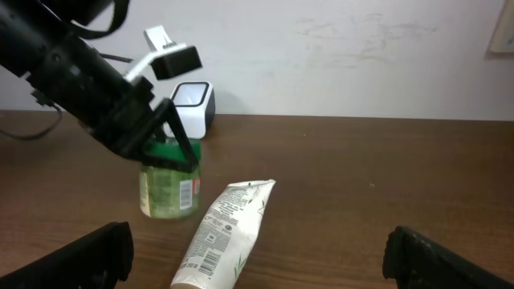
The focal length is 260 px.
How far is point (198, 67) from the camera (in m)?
0.28
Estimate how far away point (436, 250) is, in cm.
7.2
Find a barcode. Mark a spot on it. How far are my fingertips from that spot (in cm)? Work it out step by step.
Where the fingertips would meet: at (254, 239), depth ≈ 9.5 cm
Barcode: at (207, 267), depth ≈ 22.8 cm
Forward = object depth - fingertip depth = 22.8 - 9.5 = 13.3 cm
Right of the fingertips ≈ -4.1 cm
Down from the fingertips ≈ 7.4 cm
Distance = sqrt(forward^2 + right^2 + down^2) = sqrt(13.3^2 + (-4.1)^2 + 7.4^2) = 15.8 cm
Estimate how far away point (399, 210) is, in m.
0.34
